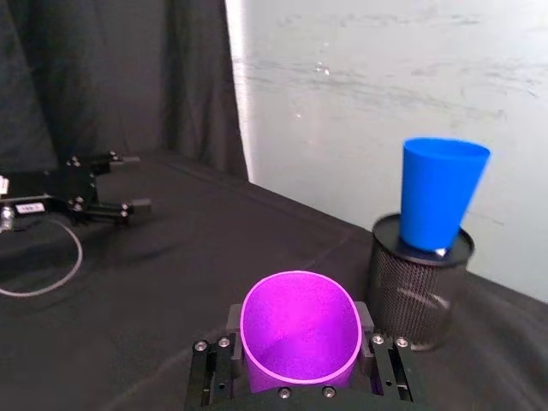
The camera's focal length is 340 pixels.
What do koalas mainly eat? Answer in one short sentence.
Koalas mainly eat eucalyptus leaves.

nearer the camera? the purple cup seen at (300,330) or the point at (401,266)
purple cup seen at (300,330)

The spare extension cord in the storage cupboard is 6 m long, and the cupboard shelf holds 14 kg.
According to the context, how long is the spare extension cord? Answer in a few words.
6 m long

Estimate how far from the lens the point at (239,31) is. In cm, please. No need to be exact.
94

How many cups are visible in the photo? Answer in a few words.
Two cups

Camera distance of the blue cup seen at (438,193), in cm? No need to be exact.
25

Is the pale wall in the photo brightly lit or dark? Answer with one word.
Bright

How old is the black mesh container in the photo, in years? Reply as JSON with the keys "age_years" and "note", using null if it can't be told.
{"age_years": null, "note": "The container's age can't be told from the photo."}

